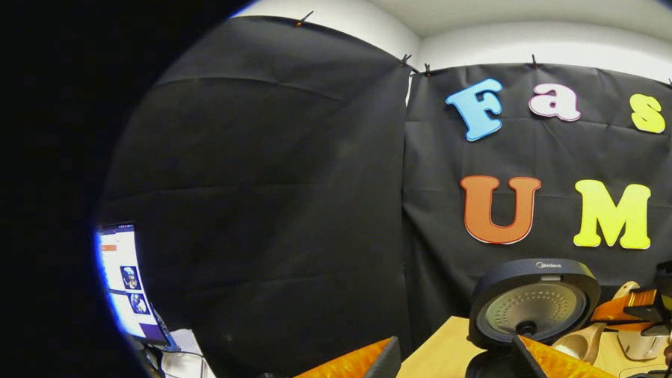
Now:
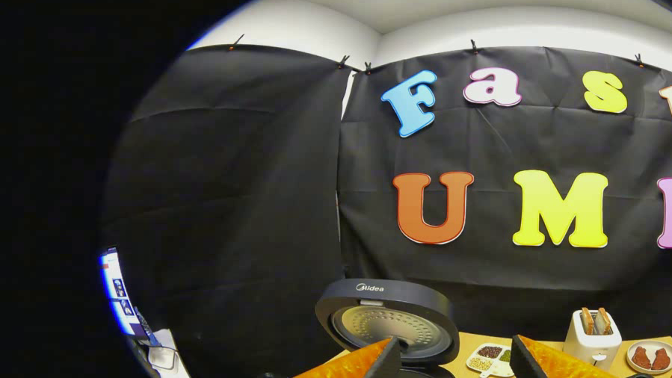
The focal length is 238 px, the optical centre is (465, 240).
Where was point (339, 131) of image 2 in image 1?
[403, 128]
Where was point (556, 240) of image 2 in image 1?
[610, 242]
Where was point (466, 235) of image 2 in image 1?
[531, 236]
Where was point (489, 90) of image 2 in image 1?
[552, 104]
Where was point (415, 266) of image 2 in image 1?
[479, 265]
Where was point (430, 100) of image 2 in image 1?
[497, 108]
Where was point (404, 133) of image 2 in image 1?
[471, 137]
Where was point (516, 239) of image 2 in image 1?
[576, 240]
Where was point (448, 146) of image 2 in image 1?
[514, 153]
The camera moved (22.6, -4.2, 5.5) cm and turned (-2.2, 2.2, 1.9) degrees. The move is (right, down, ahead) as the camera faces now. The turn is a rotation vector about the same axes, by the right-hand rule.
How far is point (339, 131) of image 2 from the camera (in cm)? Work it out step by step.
Match in image 1: (403, 128)
Lens distortion: too large to triangulate
Estimated depth ≈ 87.4 cm
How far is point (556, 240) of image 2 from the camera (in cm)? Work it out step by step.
Match in image 1: (610, 242)
Lens distortion: too large to triangulate
Estimated depth ≈ 80.7 cm
